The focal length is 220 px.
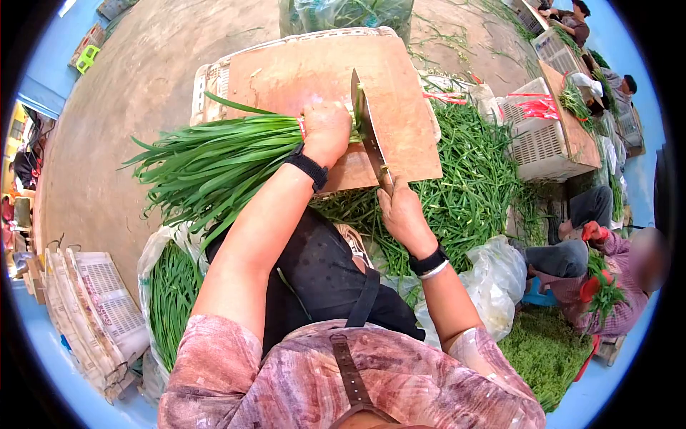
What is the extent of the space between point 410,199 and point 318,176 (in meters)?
0.140

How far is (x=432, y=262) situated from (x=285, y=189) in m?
0.225

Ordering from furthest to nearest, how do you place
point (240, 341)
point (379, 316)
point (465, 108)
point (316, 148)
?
point (465, 108)
point (379, 316)
point (316, 148)
point (240, 341)

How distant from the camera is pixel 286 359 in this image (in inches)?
7.50

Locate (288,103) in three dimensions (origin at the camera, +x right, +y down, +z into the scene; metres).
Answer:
(-0.105, -0.207, 0.424)

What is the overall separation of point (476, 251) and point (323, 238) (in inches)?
23.64

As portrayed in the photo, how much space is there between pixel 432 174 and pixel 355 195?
1.141 ft

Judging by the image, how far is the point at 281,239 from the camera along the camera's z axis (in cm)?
25.9

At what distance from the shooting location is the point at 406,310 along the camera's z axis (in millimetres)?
403

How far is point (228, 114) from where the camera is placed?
0.416 metres

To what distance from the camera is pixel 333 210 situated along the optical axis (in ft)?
2.534

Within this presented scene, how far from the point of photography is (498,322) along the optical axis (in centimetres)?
50.1

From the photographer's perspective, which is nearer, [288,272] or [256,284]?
[256,284]

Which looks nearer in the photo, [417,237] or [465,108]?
[417,237]

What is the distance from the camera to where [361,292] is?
376 mm

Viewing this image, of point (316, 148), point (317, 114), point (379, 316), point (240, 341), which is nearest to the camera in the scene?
point (240, 341)

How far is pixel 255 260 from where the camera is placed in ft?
0.714

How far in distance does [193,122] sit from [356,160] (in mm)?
402

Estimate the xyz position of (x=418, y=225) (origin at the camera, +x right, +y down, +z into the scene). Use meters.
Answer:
(0.117, 0.034, 0.303)

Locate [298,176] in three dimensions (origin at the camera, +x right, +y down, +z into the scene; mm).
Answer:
(-48, -31, 268)

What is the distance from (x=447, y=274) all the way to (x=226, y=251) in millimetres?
297

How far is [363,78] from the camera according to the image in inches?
17.16

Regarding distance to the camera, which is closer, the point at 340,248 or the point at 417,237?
the point at 417,237
